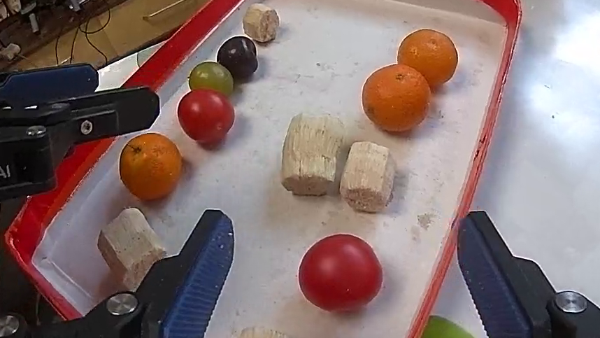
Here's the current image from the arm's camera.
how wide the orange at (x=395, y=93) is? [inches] Close to 1.4in.
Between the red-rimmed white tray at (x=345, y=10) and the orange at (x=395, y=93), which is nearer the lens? Going with the orange.
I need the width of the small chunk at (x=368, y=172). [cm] About 2.3cm, judging by the image.
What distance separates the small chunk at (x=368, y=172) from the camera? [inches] Approximately 7.6in.
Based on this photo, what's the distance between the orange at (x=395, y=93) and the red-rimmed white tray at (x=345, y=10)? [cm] Somewhere around 12.2cm.
